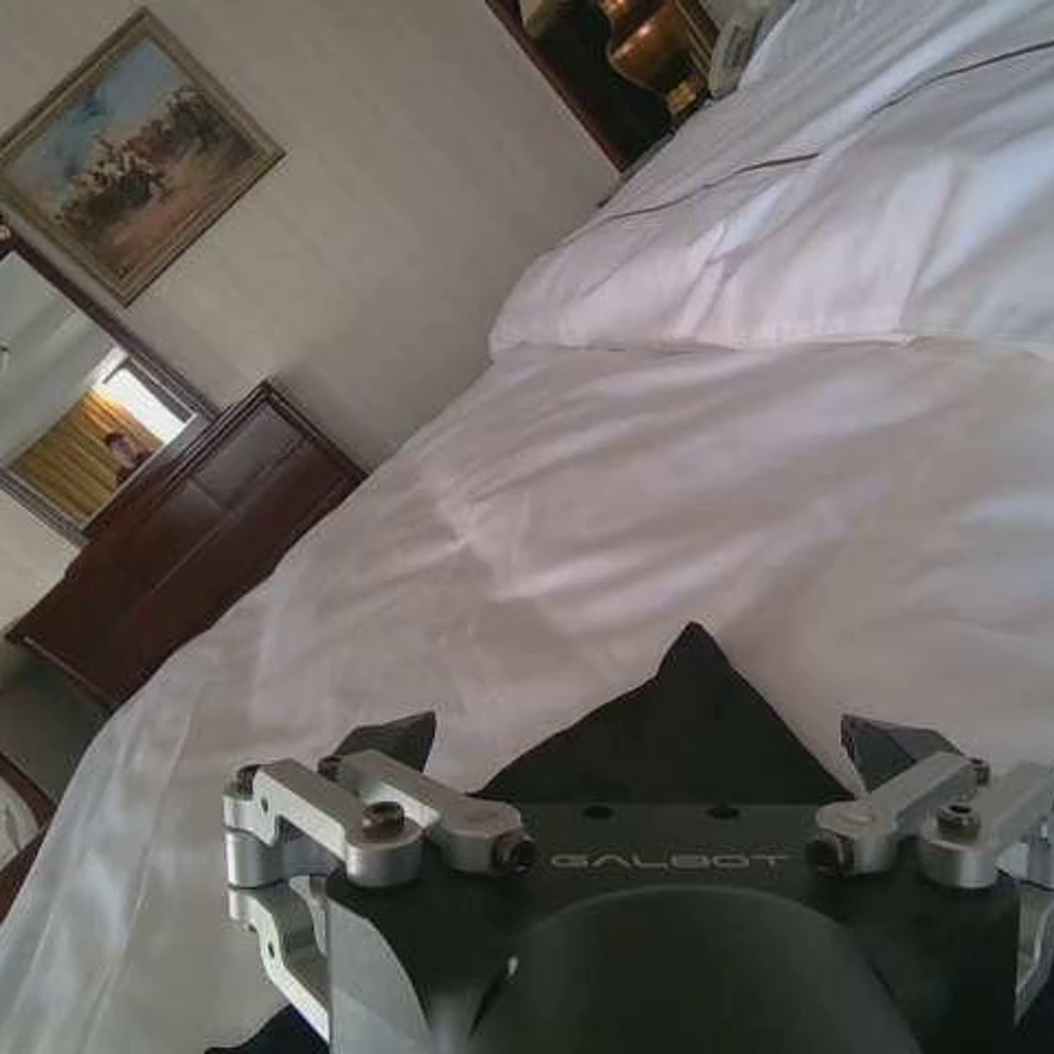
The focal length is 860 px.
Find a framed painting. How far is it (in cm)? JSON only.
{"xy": [137, 152], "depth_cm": 300.6}
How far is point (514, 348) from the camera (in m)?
1.474
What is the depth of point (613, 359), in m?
0.915
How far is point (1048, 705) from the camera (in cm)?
25.6
